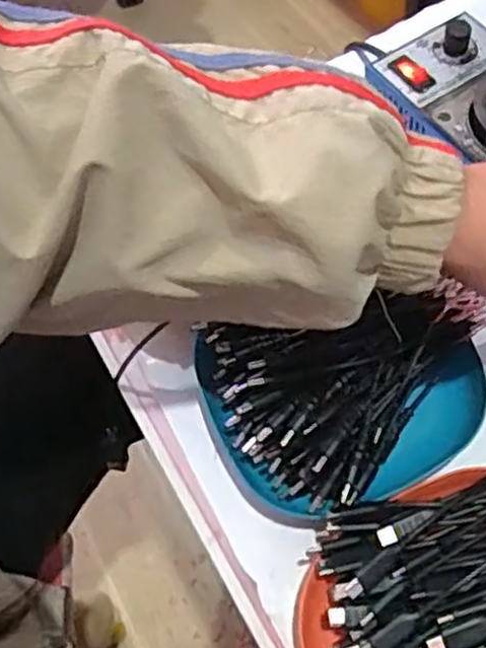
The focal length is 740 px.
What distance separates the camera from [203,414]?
1.364 ft

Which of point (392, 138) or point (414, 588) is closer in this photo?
point (392, 138)

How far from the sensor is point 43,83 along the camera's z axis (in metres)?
0.263

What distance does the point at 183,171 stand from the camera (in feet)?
0.867

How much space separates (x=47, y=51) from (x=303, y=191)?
4.29 inches

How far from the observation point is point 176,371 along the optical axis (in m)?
0.432

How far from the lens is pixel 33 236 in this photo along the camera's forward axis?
266 mm

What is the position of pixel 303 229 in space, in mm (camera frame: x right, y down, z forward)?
(21, -33, 252)

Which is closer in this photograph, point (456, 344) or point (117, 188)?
point (117, 188)

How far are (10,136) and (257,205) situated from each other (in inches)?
3.60

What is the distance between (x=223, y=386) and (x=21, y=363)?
13.3cm

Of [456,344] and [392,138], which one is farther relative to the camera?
[456,344]

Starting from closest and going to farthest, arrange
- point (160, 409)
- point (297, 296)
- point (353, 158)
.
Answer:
1. point (353, 158)
2. point (297, 296)
3. point (160, 409)

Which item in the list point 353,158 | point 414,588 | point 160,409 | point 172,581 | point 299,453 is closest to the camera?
point 353,158

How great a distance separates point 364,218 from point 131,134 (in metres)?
0.087

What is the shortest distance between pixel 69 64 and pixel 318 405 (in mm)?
195

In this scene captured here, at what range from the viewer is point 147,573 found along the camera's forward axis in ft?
2.935

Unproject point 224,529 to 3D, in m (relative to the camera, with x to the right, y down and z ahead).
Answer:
(-0.008, 0.102, 0.394)

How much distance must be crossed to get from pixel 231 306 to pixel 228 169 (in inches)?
2.69

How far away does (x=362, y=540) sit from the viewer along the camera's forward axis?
1.141ft

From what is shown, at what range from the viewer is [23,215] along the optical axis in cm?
26.6

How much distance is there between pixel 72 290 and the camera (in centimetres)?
28.6

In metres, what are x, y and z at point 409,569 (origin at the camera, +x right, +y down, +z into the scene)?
(0.074, 0.106, 0.334)
